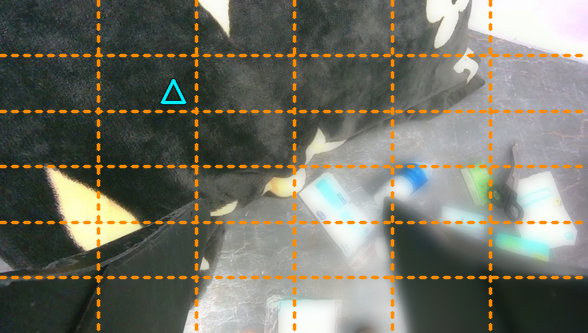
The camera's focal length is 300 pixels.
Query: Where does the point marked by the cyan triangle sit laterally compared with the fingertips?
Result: left: 0.081 m
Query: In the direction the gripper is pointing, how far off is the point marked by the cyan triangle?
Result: 0.087 m
